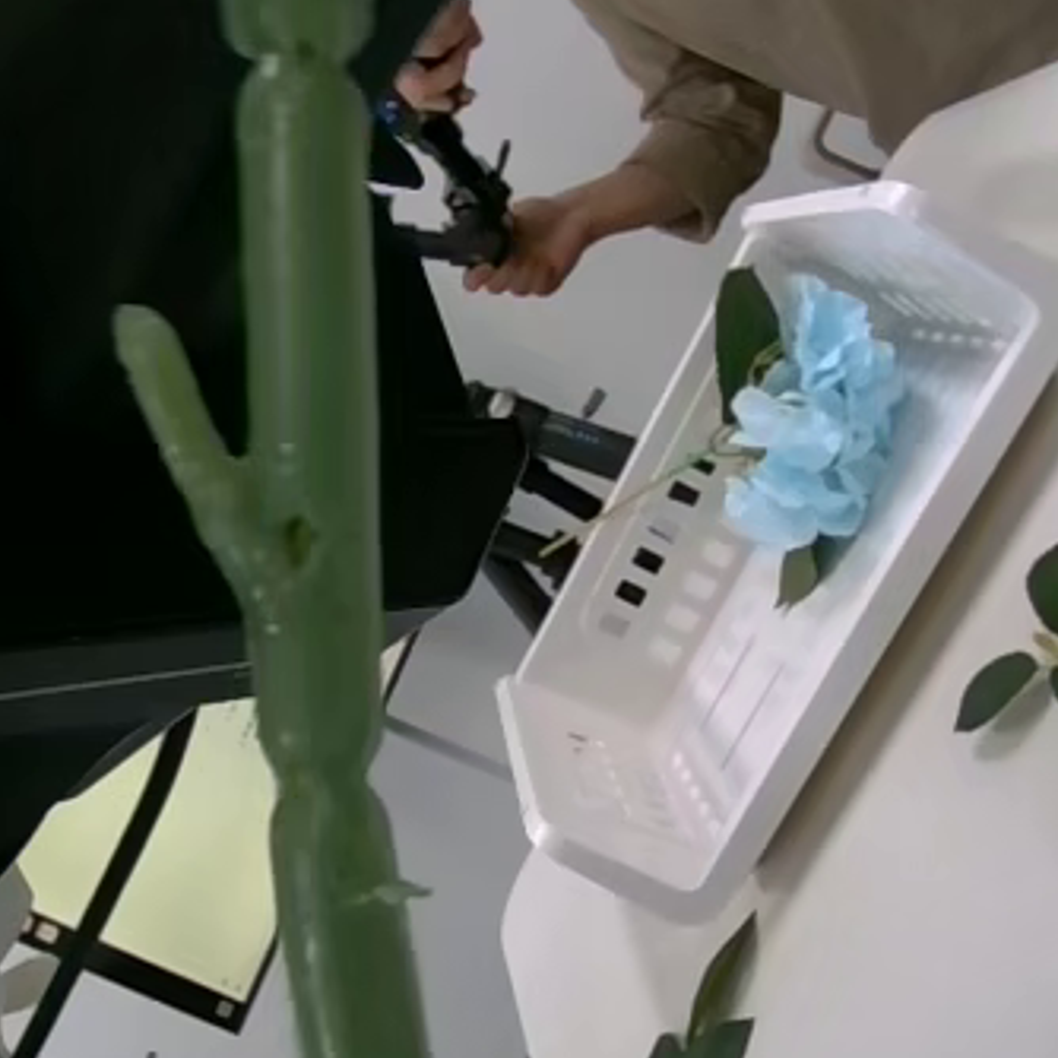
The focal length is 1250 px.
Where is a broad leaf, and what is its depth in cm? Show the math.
Location: (989, 692)
Endpoints: (956, 728), (1028, 656)
Size in the image = sqrt((1028 - 956)**2 + (728 - 656)**2) = 102 px
Actual size ~ 4.2 cm
Depth = focal length * actual size / size in the image = 1250 * 4.2 / 102 = 51.5 cm
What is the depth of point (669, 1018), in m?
0.691
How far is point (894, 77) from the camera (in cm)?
113.5
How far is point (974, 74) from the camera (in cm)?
110.5
